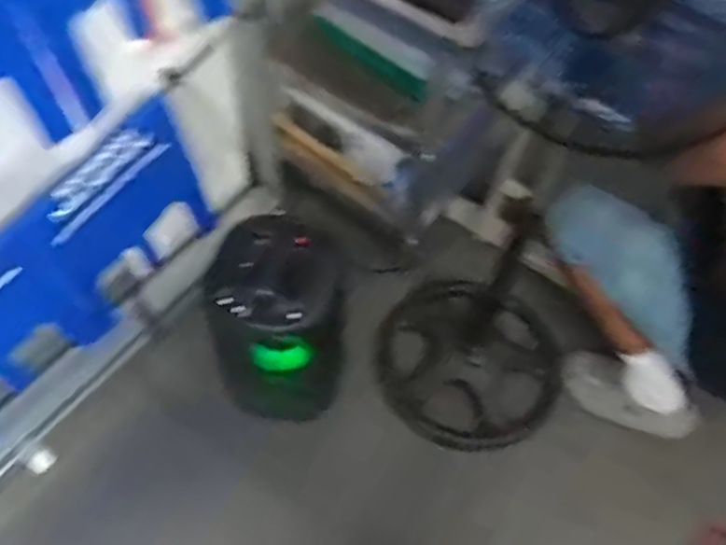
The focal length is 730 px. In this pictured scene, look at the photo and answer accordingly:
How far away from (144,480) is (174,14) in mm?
1016

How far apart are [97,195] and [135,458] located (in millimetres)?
692

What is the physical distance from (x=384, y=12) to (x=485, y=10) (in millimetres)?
166

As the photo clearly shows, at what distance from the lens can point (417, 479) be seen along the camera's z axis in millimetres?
1692

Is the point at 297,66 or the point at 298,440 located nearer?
the point at 297,66

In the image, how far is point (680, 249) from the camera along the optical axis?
1378 millimetres

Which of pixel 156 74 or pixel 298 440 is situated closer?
pixel 156 74

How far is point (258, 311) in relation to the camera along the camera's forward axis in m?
1.224

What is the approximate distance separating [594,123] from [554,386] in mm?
760

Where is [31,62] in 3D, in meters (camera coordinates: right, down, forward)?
(-0.468, -0.297, 1.027)

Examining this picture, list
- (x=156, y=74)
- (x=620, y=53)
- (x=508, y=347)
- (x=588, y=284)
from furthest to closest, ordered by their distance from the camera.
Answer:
(x=508, y=347) → (x=588, y=284) → (x=156, y=74) → (x=620, y=53)

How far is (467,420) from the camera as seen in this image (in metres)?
1.587

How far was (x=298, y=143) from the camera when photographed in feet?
5.699

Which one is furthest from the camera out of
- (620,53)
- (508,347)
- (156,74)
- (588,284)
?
(508,347)

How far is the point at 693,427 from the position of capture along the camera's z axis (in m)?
1.469

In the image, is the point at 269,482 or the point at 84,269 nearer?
the point at 84,269

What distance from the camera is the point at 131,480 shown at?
1.653 meters

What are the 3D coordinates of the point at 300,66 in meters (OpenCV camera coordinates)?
(-0.129, -0.428, 1.513)

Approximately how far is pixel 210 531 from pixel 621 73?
1348 mm

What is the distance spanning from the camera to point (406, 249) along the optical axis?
5.904 ft

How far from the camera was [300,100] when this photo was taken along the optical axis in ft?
5.240

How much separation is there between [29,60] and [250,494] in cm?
107.2

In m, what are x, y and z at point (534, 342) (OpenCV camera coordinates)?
(0.420, 0.173, 1.784)
